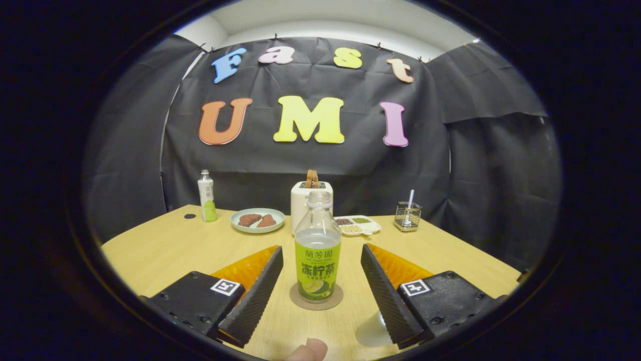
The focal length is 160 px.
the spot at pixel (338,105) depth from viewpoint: 74cm.
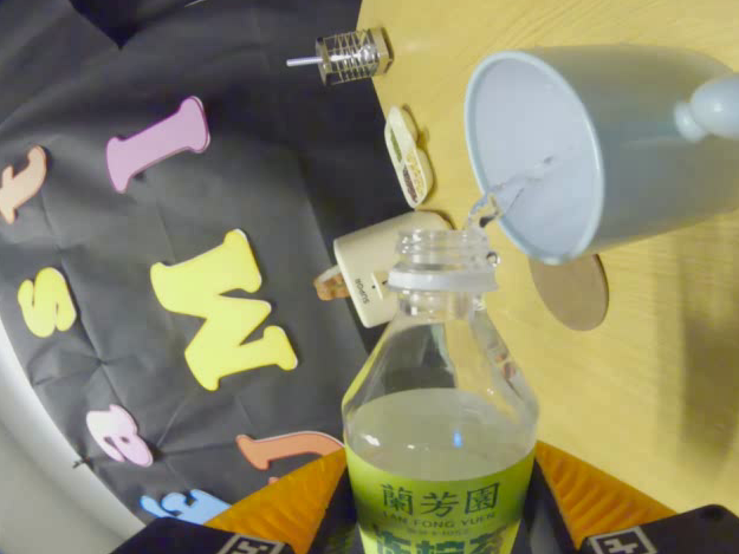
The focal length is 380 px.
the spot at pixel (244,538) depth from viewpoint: 7cm.
